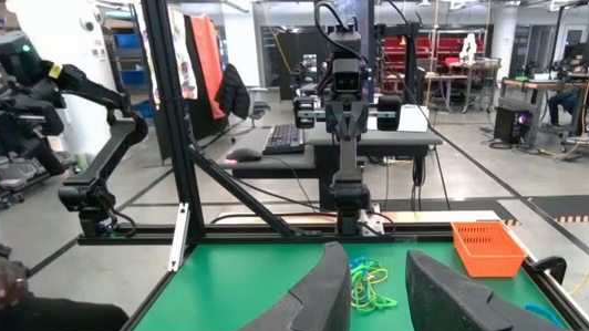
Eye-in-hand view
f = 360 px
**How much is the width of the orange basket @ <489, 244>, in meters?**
0.128 m

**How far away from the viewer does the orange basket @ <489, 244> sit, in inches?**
31.7 in

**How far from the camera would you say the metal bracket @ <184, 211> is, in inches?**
30.9 in

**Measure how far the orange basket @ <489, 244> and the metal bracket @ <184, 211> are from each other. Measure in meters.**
0.679 m

